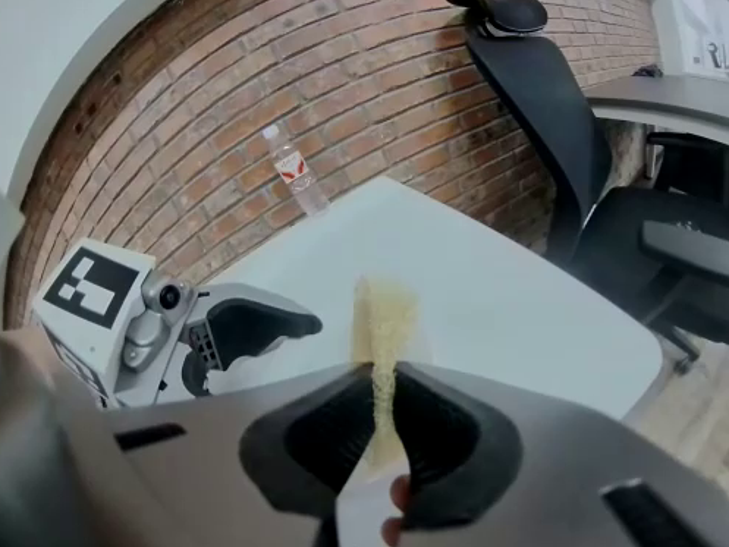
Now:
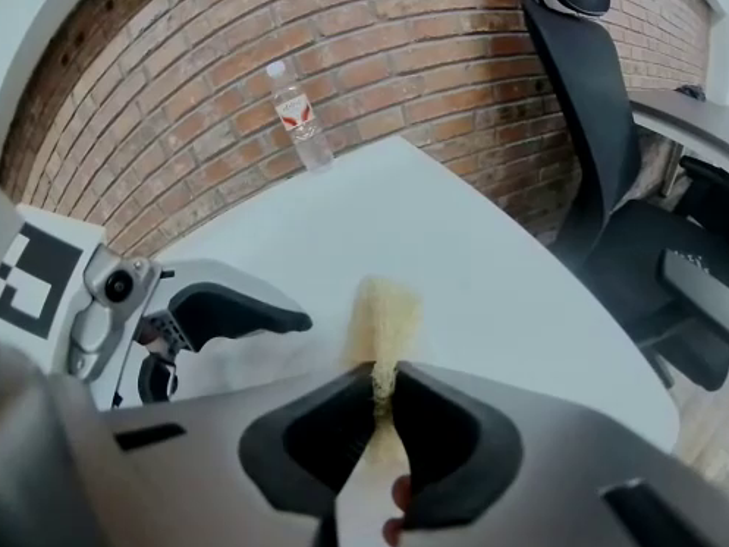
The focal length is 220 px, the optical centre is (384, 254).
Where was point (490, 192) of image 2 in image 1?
[476, 212]
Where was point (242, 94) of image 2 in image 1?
[244, 156]
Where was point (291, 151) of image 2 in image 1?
[291, 201]
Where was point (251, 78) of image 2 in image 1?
[250, 141]
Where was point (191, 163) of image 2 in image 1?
[203, 219]
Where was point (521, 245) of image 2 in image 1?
[486, 239]
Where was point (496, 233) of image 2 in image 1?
[466, 235]
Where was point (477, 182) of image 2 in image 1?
[461, 205]
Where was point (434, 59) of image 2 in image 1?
[403, 104]
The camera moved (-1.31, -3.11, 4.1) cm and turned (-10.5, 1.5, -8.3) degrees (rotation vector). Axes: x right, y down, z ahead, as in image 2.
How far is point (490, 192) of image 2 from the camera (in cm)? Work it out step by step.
Same point in image 1: (476, 212)
Lens distortion: too large to triangulate
Depth by eye: about 65.0 cm
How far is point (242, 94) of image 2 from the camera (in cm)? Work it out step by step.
Same point in image 1: (244, 156)
Lens distortion: too large to triangulate
Depth by eye: about 35.3 cm
